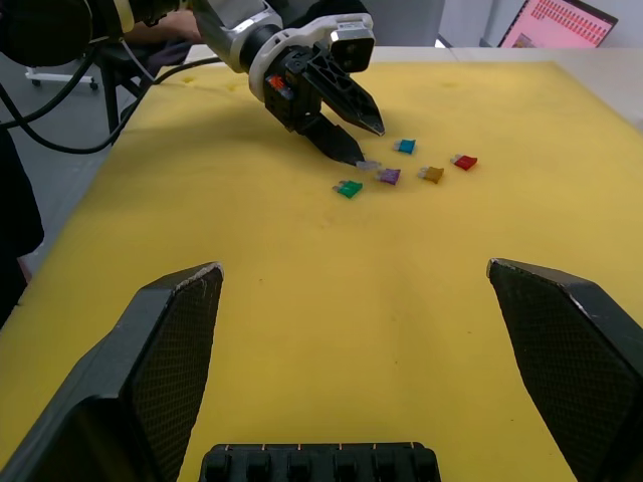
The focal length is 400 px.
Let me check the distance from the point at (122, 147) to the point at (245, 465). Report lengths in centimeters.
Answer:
30.0
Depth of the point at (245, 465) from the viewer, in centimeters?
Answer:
13.6
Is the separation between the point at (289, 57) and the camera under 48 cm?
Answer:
yes
